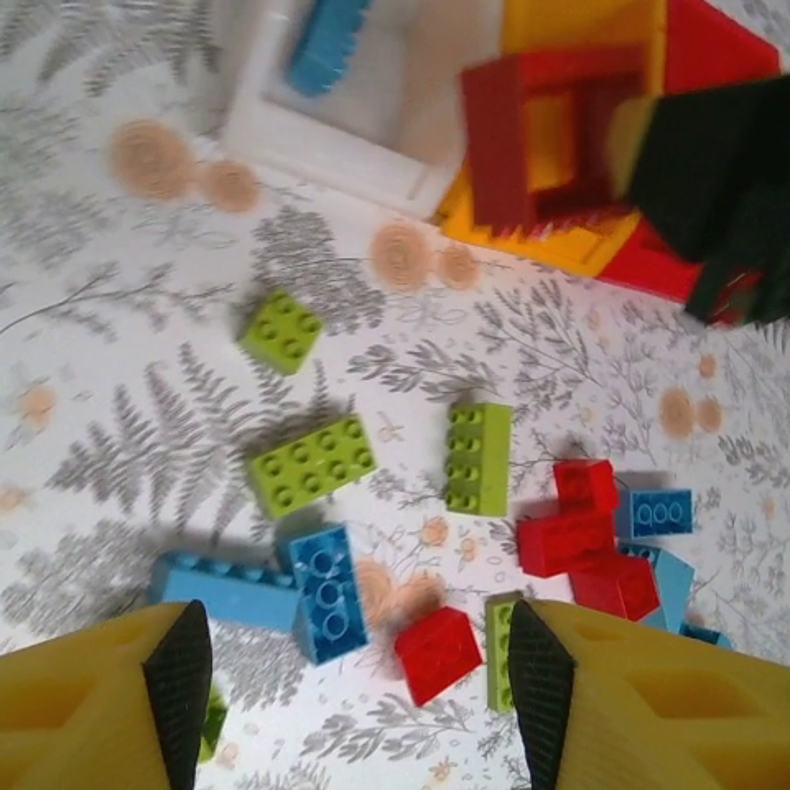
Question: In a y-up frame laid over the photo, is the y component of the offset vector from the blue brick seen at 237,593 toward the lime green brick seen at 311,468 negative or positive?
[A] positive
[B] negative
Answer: A

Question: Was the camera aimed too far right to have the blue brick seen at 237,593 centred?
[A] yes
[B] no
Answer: A

